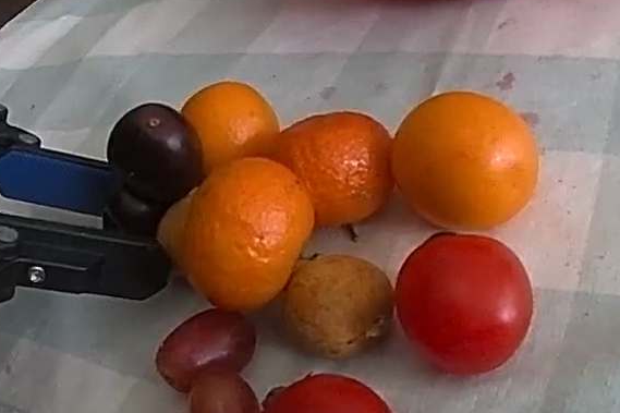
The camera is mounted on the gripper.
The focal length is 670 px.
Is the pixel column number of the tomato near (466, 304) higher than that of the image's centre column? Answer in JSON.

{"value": "yes"}

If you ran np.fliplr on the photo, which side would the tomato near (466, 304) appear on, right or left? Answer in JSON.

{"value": "left"}

